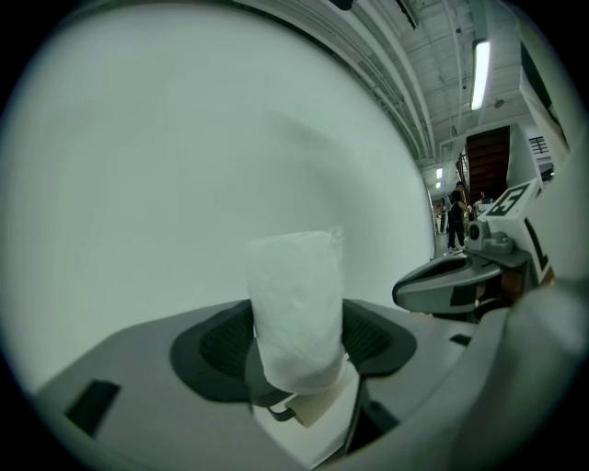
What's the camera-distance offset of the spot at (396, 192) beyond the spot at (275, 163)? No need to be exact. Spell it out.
Forty centimetres.

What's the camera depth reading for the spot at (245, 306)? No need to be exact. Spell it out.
Eight centimetres.

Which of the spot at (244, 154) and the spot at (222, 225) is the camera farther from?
The spot at (244, 154).

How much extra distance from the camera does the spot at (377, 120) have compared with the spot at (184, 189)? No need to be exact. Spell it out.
Sixty-one centimetres.

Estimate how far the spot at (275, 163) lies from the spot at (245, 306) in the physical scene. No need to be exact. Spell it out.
Twenty centimetres.

